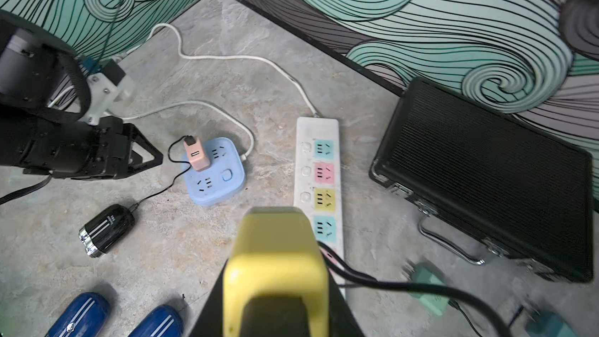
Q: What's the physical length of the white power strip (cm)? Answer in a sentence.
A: A ruler laid along the white power strip would read about 20.2 cm.
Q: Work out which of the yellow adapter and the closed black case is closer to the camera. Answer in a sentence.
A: Comparing the yellow adapter with the closed black case, the nearer to the camera is the yellow adapter.
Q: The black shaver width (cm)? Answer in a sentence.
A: The true width of the black shaver is 4.9 cm.
